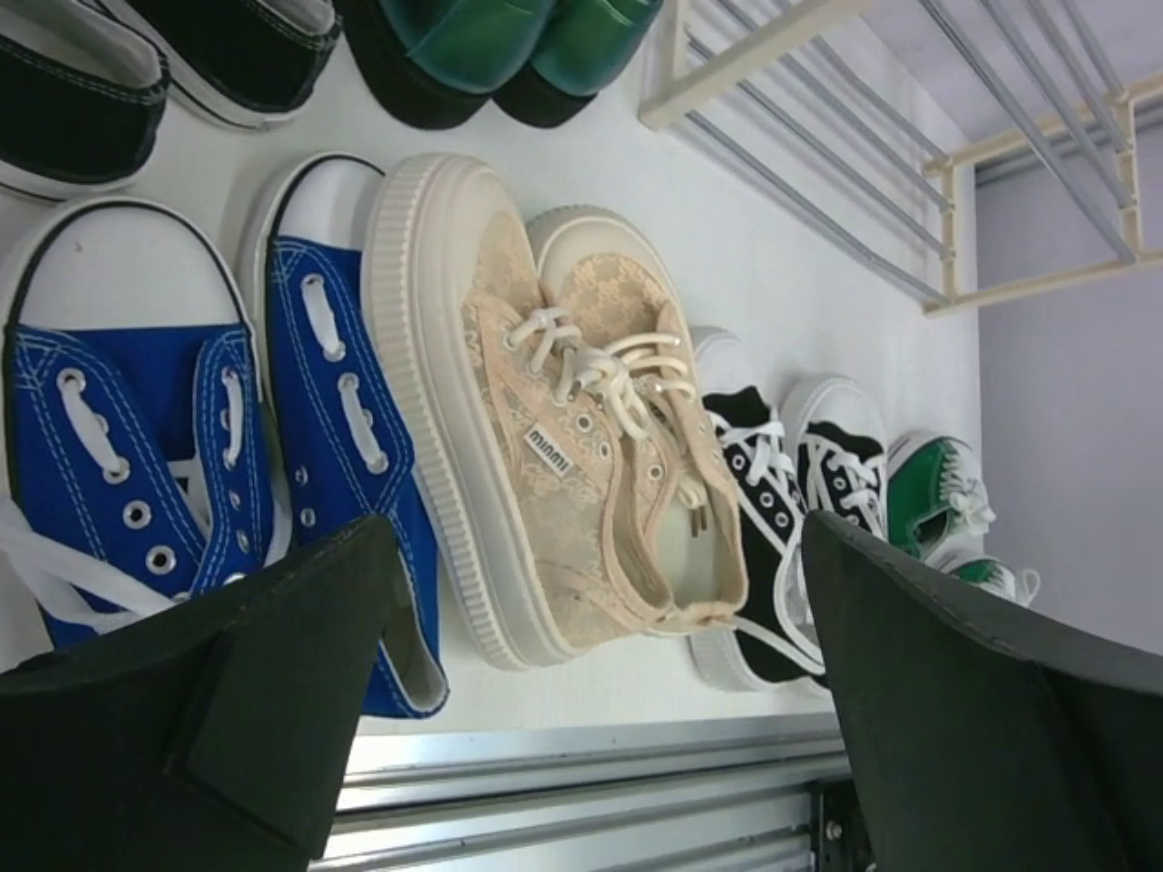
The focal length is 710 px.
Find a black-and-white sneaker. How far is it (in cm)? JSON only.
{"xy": [769, 649], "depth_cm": 44.3}
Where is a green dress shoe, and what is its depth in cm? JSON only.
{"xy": [591, 40], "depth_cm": 37.7}
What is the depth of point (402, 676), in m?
0.267
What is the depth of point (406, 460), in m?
0.271
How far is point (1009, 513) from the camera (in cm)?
85.2
